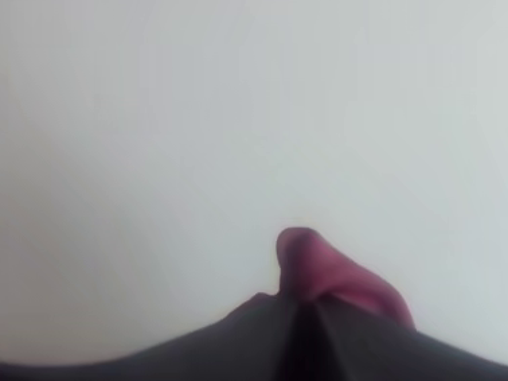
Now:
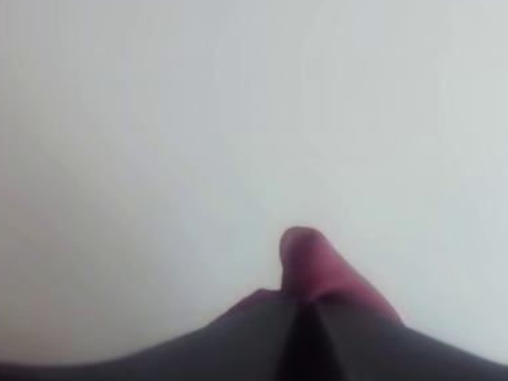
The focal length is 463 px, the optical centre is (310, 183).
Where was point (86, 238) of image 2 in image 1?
[100, 262]
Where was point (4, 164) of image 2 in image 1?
[14, 184]
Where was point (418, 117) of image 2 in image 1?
[447, 143]
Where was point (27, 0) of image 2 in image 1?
[36, 15]
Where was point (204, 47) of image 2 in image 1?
[223, 68]
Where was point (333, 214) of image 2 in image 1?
[358, 242]
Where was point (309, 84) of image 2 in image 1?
[333, 107]
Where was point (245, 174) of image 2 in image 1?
[266, 200]
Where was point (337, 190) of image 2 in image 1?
[363, 218]
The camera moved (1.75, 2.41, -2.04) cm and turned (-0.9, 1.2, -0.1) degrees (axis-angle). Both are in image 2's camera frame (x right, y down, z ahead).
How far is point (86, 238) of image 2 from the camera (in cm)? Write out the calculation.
Same point in image 1: (100, 262)
Lens distortion: too large to triangulate
Depth ≈ 70.2 cm
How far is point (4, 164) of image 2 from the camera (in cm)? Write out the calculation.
Same point in image 1: (14, 184)
Lens distortion: too large to triangulate
Depth ≈ 73.2 cm
